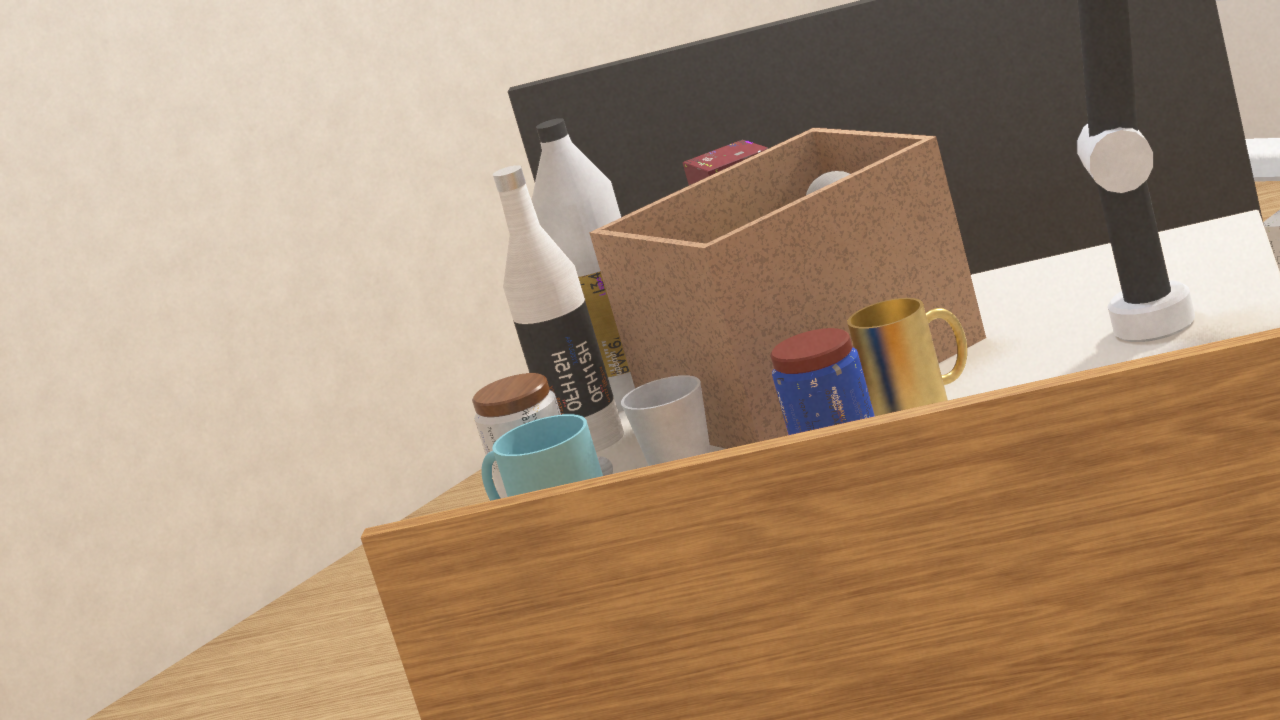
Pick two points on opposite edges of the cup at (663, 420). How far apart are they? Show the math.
Real size ≈ 7.1 cm
Edges: (632, 427), (704, 411)
Apparent size = √((704 − 632)² + (427 − 411)²) = 74 px
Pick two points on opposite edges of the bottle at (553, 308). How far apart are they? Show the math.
Real size ≈ 7.5 cm
Edges: (513, 321), (584, 299)
Apparent size = √((584 − 513)² + (321 − 299)²) = 74 px
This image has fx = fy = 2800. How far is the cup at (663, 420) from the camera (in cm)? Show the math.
Distance = focal length × real size / apparent size = 2800 × 7.1 / 74 = 268.6 cm
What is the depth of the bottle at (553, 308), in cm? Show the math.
Distance = focal length × real size / apparent size = 2800 × 7.5 / 74 = 283.8 cm
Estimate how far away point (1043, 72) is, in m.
3.195
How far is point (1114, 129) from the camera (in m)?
2.677
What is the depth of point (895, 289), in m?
2.796
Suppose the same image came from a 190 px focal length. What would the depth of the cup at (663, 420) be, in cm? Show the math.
Distance = focal length × real size / apparent size = 190 × 7.1 / 74 = 18.2 cm
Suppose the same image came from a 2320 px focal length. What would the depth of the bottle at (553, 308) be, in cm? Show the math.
Distance = focal length × real size / apparent size = 2320 × 7.5 / 74 = 235.1 cm
